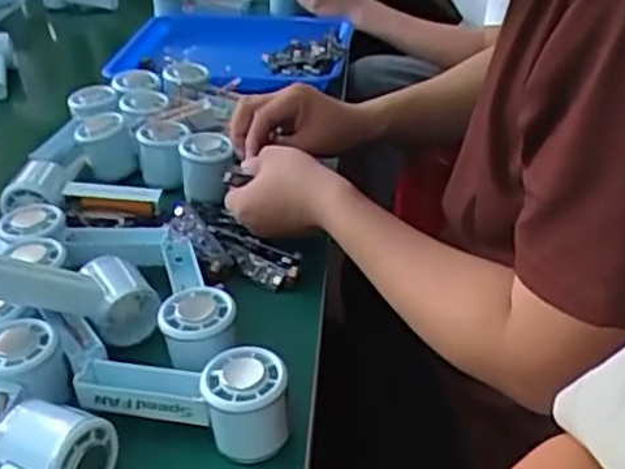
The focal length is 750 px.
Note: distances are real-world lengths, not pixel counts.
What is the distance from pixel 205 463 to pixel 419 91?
0.458 meters

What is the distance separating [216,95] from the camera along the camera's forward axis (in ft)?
2.908

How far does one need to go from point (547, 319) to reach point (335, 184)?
231 millimetres

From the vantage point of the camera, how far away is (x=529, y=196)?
447 millimetres

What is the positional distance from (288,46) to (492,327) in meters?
0.637

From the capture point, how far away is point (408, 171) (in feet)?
3.191

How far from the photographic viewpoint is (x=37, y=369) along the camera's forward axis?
0.526 metres

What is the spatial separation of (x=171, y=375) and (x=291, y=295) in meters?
0.165

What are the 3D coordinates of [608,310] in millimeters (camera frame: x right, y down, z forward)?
(171, 44, 428)

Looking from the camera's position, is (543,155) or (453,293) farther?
(453,293)

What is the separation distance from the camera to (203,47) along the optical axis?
41.86 inches

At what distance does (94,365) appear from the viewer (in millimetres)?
538

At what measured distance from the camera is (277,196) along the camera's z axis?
25.03 inches

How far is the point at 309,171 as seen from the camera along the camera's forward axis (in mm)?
637

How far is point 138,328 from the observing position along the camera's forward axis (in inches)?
24.05

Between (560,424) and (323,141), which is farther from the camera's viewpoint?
(323,141)

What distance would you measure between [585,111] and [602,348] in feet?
0.467

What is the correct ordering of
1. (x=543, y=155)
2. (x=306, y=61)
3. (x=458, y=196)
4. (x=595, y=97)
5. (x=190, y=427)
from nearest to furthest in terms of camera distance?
(x=595, y=97)
(x=543, y=155)
(x=190, y=427)
(x=458, y=196)
(x=306, y=61)

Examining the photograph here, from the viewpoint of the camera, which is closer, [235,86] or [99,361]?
[99,361]

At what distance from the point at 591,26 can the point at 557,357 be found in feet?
0.657

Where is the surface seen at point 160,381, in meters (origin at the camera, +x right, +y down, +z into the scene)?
(-0.107, 0.104, 0.532)

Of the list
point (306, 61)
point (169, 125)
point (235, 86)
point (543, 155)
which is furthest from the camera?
point (306, 61)

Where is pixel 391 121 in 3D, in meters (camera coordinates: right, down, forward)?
(0.089, -0.127, 0.840)
